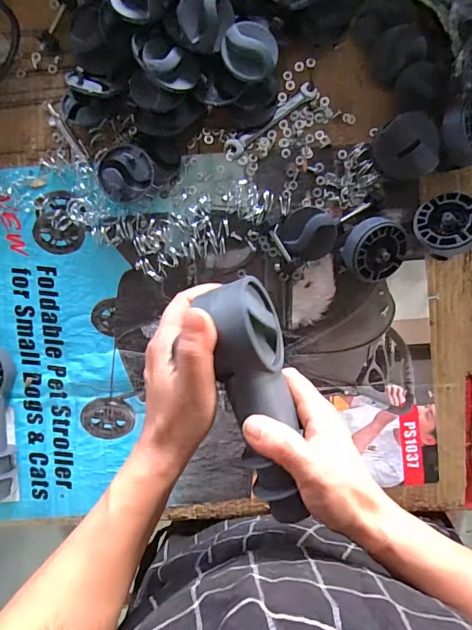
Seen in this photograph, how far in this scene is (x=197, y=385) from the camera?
0.260 meters

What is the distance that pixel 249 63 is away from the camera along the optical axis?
41.4cm

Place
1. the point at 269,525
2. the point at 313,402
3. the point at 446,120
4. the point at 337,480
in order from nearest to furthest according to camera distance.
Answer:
the point at 337,480
the point at 313,402
the point at 269,525
the point at 446,120

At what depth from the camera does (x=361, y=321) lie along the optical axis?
464 millimetres

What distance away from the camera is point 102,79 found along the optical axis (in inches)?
17.23

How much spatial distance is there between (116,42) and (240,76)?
0.131 meters

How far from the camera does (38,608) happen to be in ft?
0.827

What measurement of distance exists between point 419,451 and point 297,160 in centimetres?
35.2

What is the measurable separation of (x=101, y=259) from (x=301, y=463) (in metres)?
0.308

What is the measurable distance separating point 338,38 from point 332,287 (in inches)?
10.72

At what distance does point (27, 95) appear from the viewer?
45.5cm

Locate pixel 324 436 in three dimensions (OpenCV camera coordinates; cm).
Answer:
(6.0, 8.3, 28.3)

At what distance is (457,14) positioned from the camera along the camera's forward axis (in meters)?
0.409

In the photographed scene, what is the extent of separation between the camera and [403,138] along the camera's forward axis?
425 mm

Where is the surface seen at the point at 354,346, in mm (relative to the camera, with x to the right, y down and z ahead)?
(133, 35, 468)

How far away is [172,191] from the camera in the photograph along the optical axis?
0.459 meters

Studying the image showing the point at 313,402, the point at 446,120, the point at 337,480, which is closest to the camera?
the point at 337,480

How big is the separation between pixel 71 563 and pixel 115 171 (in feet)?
1.138

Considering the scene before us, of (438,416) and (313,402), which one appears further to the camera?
(438,416)

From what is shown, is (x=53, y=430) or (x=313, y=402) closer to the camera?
(x=313, y=402)

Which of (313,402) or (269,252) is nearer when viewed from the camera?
(313,402)

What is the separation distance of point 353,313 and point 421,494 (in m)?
0.221

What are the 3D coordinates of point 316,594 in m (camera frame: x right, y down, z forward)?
(0.041, 0.141, 0.211)
